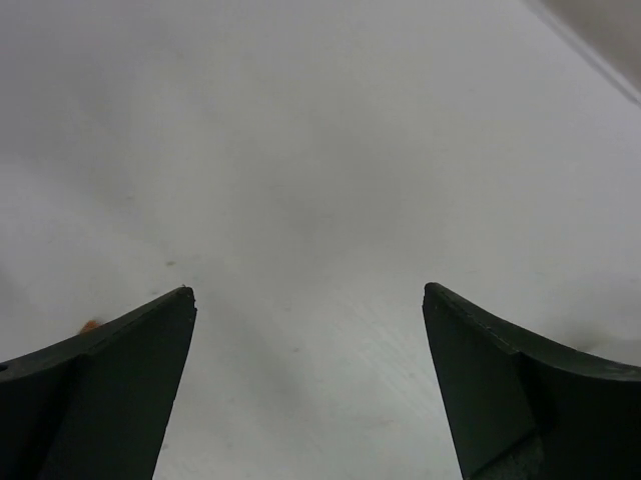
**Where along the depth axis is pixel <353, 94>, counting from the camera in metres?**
0.395 metres

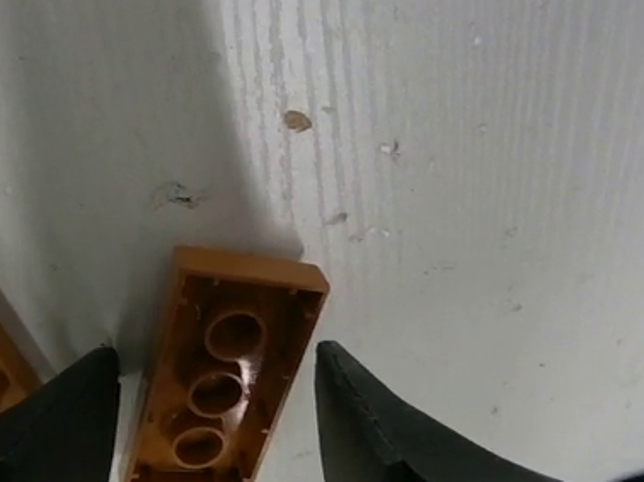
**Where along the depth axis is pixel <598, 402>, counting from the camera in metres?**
0.204 metres

